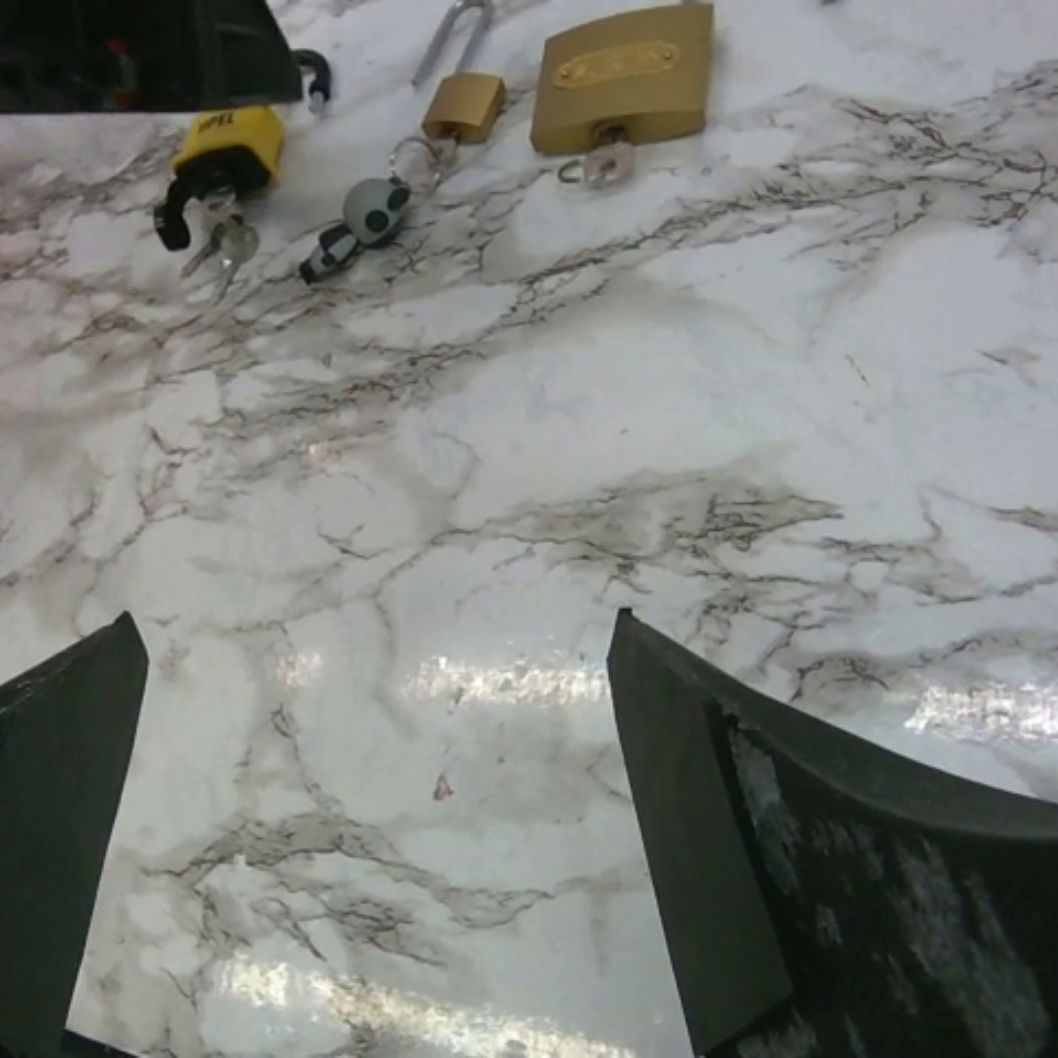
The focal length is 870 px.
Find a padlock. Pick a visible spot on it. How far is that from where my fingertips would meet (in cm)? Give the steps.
Where the fingertips would meet: pixel (373, 648), depth ≈ 14.9 cm
Padlock: pixel (627, 78), depth ≈ 32.8 cm
Ahead = object depth − fingertip depth = 32.8 − 14.9 = 17.9 cm
Right of the fingertips ≈ 8.9 cm
Down from the fingertips ≈ -19.4 cm
Total distance = √(ahead² + right² + down²) = √(17.9² + 8.9² + (-19.4)²) = 27.9 cm
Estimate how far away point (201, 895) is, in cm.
31.6
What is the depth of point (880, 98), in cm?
30.0
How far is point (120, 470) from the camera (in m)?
0.400
